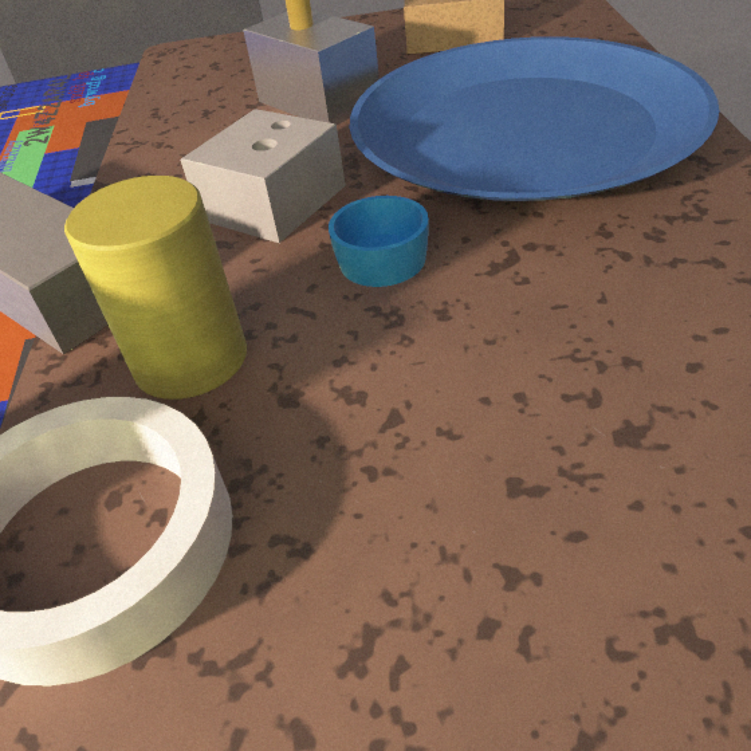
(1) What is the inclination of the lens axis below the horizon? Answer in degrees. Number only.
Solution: 44
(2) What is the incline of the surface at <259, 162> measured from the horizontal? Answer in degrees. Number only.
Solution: 0
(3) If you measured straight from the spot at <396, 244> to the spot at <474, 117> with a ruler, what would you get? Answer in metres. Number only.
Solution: 0.165
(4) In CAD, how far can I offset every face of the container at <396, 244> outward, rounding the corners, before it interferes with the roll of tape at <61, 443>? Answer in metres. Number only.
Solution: 0.114
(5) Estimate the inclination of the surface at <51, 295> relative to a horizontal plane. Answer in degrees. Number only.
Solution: 90
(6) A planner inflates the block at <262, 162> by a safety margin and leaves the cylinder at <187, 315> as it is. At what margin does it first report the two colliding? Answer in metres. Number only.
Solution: 0.066
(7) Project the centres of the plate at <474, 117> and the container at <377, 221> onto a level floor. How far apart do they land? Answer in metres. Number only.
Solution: 0.143
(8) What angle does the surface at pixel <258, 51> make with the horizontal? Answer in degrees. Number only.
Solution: 90
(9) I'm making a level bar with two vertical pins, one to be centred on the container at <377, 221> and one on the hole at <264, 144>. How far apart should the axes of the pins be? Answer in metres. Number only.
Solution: 0.084
